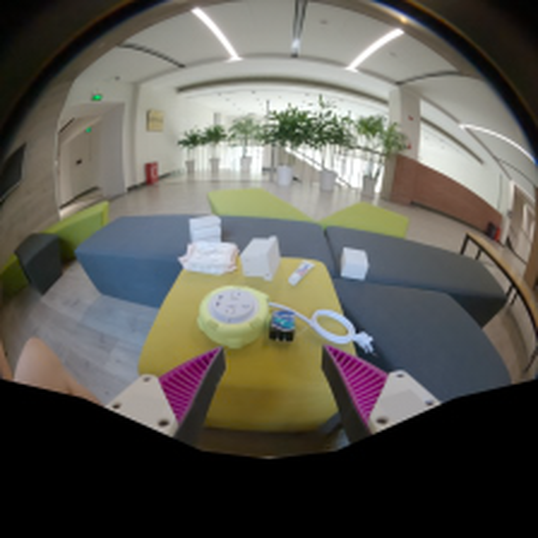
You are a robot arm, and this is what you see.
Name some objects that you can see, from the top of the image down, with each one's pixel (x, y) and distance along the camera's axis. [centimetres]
- green potted plant: [289, 128]; 324.9 cm
- green potted plant: [246, 130]; 500.1 cm
- green potted plant: [330, 133]; 326.2 cm
- green potted plant: [214, 135]; 510.6 cm
- green potted plant: [193, 138]; 511.1 cm
- green potted plant: [378, 140]; 333.0 cm
- red fire extinguisher box: [152, 171]; 428.8 cm
- green upholstered bench: [258, 202]; 134.6 cm
- green upholstered bench: [361, 217]; 128.5 cm
- white box: [195, 224]; 72.8 cm
- white tissue pack: [202, 255]; 56.2 cm
- white box: [260, 258]; 51.9 cm
- white box: [354, 262]; 64.1 cm
- wooden table: [265, 385]; 31.2 cm

